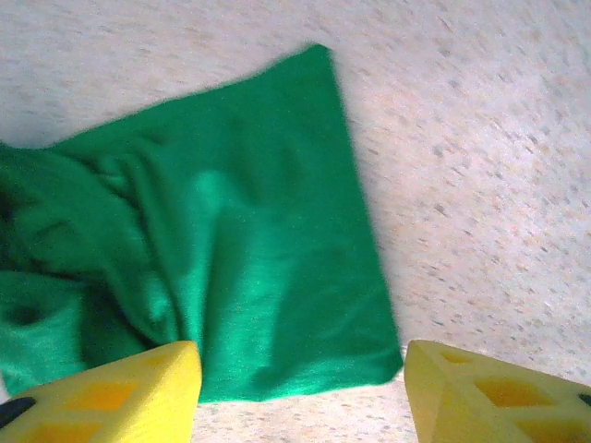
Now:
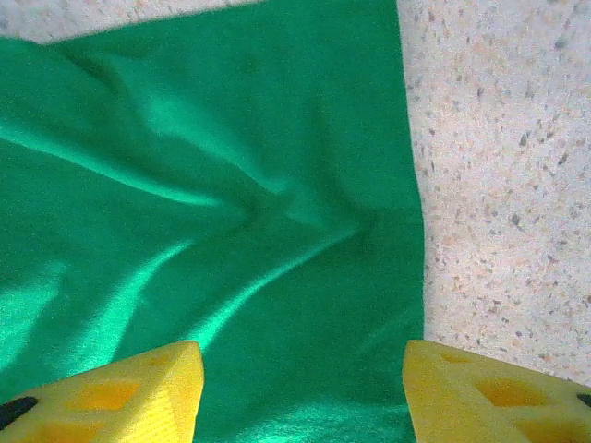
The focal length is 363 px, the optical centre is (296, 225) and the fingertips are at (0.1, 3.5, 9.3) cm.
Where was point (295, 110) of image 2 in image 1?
[275, 155]
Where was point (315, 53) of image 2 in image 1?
[283, 113]
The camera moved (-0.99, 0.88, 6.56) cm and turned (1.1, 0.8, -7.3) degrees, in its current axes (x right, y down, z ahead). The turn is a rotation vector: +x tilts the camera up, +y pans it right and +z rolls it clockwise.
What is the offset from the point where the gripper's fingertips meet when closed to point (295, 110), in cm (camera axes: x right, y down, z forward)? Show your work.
Same point in image 1: (275, 155)
Lens distortion: small
Without the rotation = (275, 155) rotated by (-1.1, -0.8, 7.3) degrees = (279, 160)
Disparity in y = 160 - 110 = 50 px
Pixels from centre = 160 - 225 = -65 px
Depth = (focal length * move down - pixels from centre * move ahead) / disparity = (363 * 0.88 - (-65) * 6.56) / 50 = (319.44 - (-426.4)) / 50 = 745.84 / 50 = 14.9 cm
Right of the camera = (x - centre x) * depth / focal length = (295 - 296) * 14.9 / 363 = 0.0 cm
Down from the camera = (y - centre y) * depth / focal length = (110 - 225) * 14.9 / 363 = -4.7 cm
Offset = (right, down, depth) - fingertips = (0.0, -4.7, 14.9) - (0.1, 3.5, 9.3) = (-0.1, -8.2, 5.6) cm
Between the fingers? no
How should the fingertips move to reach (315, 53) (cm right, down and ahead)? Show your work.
Same point in image 1: (283, 113)
Lens distortion: small
Without the rotation = (283, 113) rotated by (-1.1, -0.8, 7.3) degrees = (292, 119)
Disparity in y = 119 - 53 = 66 px
Pixels from centre = 119 - 225 = -106 px
Depth = (focal length * move down - pixels from centre * move ahead) / disparity = (363 * 0.88 - (-106) * 6.56) / 66 = (319.44 - (-695.36)) / 66 = 1014.8 / 66 = 15.4 cm
Right of the camera = (x - centre x) * depth / focal length = (315 - 296) * 15.4 / 363 = 0.8 cm
Down from the camera = (y - centre y) * depth / focal length = (53 - 225) * 15.4 / 363 = -7.3 cm
Offset = (right, down, depth) - fingertips = (0.8, -7.3, 15.4) - (0.1, 3.5, 9.3) = (0.7, -10.8, 6.1) cm
Between the fingers? no
